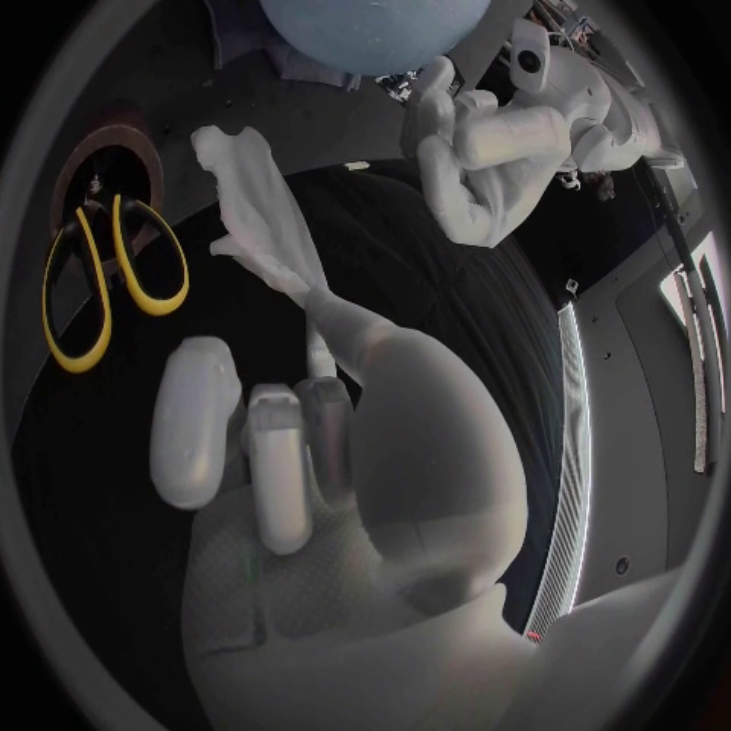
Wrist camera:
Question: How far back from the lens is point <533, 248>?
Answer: 1681 mm

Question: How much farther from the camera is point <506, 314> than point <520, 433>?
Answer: 237 mm

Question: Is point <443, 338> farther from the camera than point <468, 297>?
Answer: No

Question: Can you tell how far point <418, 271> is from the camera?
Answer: 774 mm

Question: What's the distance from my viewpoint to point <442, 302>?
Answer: 781 mm

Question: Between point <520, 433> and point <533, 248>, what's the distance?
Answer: 1995 mm

